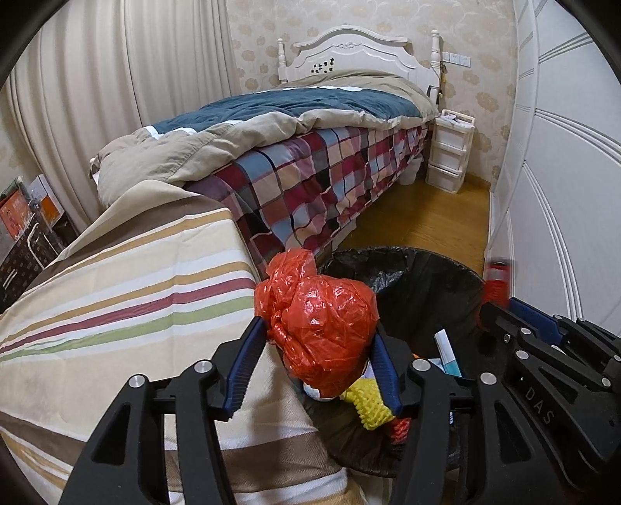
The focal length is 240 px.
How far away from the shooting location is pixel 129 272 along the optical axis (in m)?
0.197

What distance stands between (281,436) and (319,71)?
244.1 cm

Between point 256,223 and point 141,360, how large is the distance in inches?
15.47

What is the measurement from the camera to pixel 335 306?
9.6 centimetres

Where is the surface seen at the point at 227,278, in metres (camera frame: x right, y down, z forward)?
(-0.068, 0.014, 0.183)

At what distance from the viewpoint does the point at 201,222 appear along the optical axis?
0.812 feet

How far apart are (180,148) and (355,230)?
0.995 metres

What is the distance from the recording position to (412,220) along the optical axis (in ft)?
4.167

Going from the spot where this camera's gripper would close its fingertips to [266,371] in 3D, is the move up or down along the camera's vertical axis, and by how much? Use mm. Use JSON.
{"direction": "down", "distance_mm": 31}

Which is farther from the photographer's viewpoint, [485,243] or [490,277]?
[485,243]

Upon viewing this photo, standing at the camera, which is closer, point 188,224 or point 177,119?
point 188,224

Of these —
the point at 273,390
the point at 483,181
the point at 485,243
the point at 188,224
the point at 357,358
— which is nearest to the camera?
the point at 357,358

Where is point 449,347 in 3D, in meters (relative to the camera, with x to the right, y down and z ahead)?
(0.176, 0.111, 0.253)

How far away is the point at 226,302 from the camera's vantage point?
16.7 centimetres

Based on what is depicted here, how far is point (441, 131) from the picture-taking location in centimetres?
125.5

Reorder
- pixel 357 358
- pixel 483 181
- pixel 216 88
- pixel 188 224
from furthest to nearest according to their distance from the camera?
pixel 216 88, pixel 483 181, pixel 188 224, pixel 357 358

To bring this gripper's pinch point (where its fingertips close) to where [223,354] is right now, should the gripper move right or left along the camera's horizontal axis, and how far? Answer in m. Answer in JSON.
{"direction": "left", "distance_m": 0.033}

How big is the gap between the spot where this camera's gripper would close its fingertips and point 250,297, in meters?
0.061

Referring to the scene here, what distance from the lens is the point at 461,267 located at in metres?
0.266

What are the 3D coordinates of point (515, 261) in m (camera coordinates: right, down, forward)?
(0.638, 0.002, 0.545)

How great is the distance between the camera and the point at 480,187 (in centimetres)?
156.2

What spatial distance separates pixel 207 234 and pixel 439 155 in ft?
5.510

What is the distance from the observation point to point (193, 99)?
1553 mm

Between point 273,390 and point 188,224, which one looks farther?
point 188,224

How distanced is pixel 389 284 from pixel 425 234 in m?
1.027

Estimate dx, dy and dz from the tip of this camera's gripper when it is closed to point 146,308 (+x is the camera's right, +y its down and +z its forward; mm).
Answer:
(-140, 6, 33)

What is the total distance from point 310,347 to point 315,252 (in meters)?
0.628
